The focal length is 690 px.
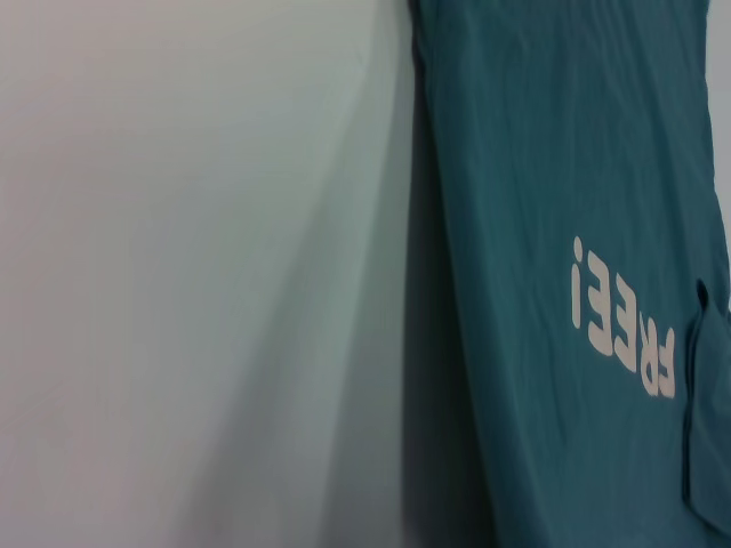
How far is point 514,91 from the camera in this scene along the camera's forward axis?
13.16 inches

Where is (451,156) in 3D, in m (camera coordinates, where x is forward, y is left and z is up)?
(0.264, -0.036, 0.046)

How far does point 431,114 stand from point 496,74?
66 millimetres

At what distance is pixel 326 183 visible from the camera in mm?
212

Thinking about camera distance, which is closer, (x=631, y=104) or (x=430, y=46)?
(x=430, y=46)

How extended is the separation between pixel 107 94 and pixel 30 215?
0.04 meters

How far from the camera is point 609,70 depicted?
1.477 feet

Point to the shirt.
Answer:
(571, 170)

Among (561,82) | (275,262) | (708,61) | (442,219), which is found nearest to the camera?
(275,262)

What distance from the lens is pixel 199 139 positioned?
175 millimetres

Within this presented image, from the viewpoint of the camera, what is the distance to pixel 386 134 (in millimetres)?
243

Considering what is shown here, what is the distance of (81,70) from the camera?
0.15 meters

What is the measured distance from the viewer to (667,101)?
542mm

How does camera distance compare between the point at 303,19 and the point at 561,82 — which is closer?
the point at 303,19

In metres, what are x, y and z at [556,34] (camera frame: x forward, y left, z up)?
(0.388, -0.110, 0.135)

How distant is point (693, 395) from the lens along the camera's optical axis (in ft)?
1.65

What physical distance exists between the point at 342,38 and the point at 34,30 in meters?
0.11
